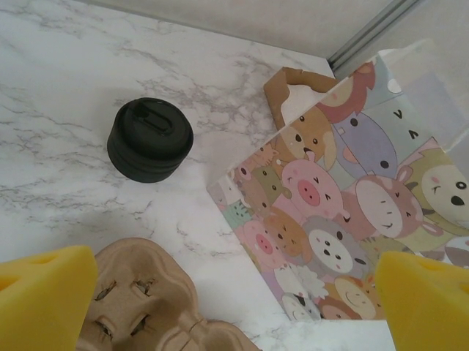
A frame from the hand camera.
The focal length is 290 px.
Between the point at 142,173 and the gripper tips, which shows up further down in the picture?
the gripper tips
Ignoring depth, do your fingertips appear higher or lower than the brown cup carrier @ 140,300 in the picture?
higher
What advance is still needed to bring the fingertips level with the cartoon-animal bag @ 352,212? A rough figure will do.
about 13 cm
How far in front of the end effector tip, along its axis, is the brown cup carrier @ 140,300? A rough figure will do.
about 11 cm
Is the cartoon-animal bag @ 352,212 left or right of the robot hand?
right
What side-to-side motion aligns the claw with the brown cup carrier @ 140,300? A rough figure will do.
left by 9 cm
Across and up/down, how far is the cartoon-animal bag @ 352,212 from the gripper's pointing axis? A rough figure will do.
right by 10 cm, down by 7 cm
